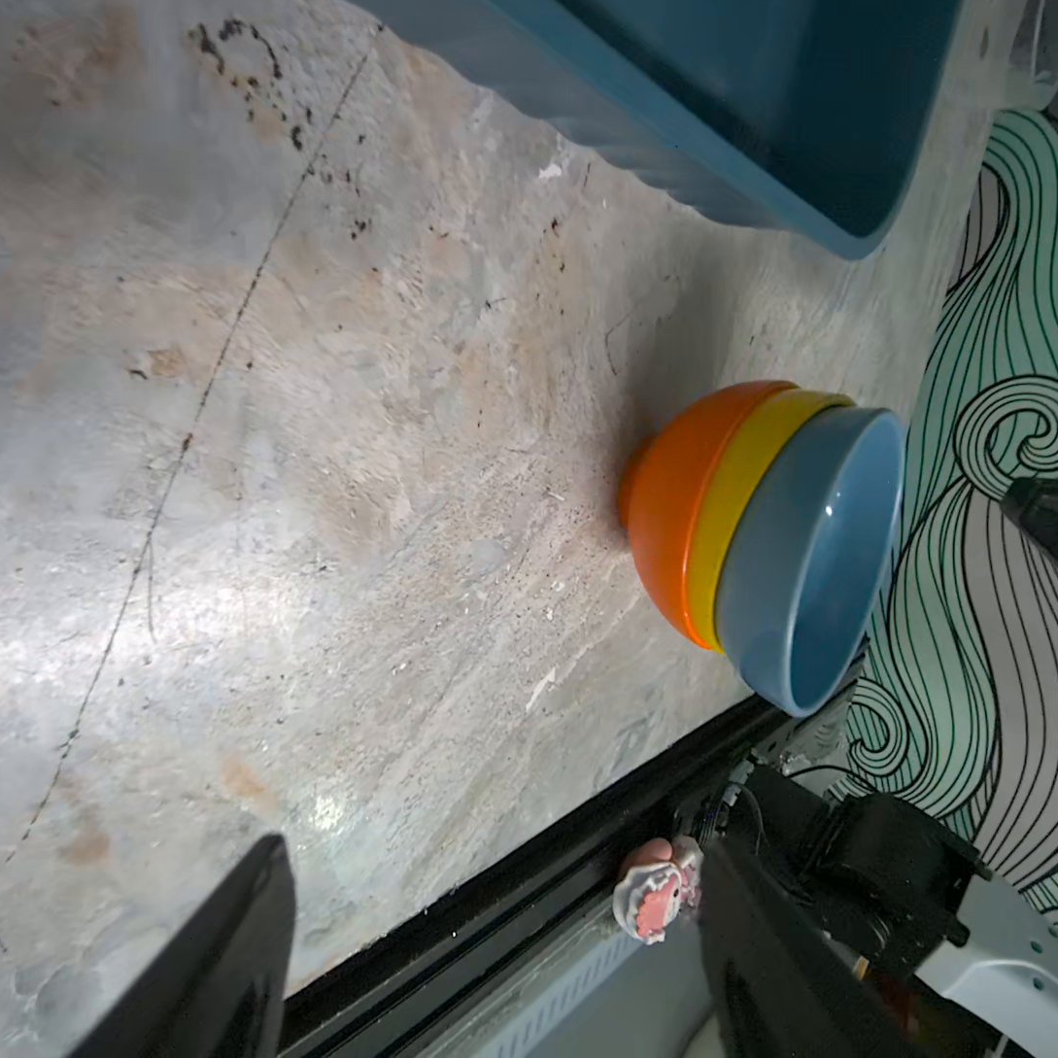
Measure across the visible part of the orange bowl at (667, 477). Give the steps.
Real size ≈ 8.7 cm
Opposite edges: (655, 603), (721, 390)
Size in pixels = √((721 - 655)² + (603 - 390)²) = 223 px
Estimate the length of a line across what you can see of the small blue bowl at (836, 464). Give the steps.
Real size ≈ 10.5 cm
Opposite edges: (760, 693), (861, 408)
Size in pixels = √((861 - 760)² + (693 - 408)²) = 302 px
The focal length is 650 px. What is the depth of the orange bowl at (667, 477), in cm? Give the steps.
Depth = focal length · real size / size in pixels = 650 · 8.7 / 223 = 25.4 cm
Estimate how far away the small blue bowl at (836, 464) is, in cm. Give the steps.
Depth = focal length · real size / size in pixels = 650 · 10.5 / 302 = 22.6 cm
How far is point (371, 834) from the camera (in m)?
0.25
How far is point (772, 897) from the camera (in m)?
0.08
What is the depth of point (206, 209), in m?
0.16
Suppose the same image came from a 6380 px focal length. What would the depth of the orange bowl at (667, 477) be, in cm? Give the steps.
Depth = focal length · real size / size in pixels = 6380 · 8.7 / 223 = 248.9 cm
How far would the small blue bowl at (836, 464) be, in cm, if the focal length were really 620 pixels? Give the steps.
Depth = focal length · real size / size in pixels = 620 · 10.5 / 302 = 21.6 cm
